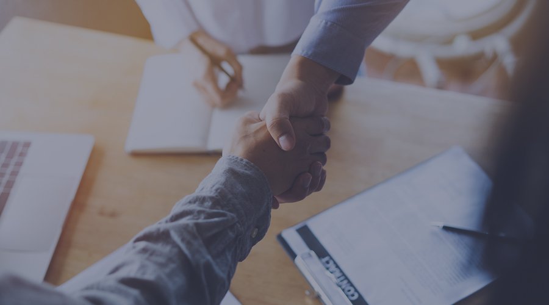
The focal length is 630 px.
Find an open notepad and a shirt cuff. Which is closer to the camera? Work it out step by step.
Open notepad: pixel (188, 108), depth: about 98.3 cm
Shirt cuff: pixel (243, 197), depth: about 73.0 cm
Comparison: 73.0 < 98.3
Answer: shirt cuff
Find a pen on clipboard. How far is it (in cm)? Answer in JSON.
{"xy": [478, 233], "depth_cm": 82.9}
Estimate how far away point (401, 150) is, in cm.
95.5
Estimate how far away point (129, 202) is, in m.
0.904
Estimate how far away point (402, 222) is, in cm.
85.1
